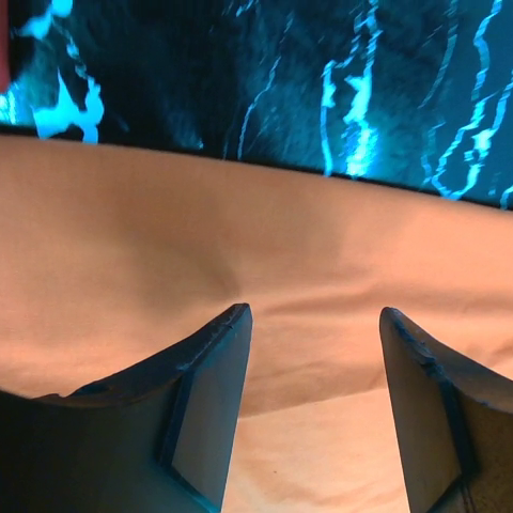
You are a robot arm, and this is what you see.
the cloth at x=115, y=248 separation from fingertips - 3 inches.
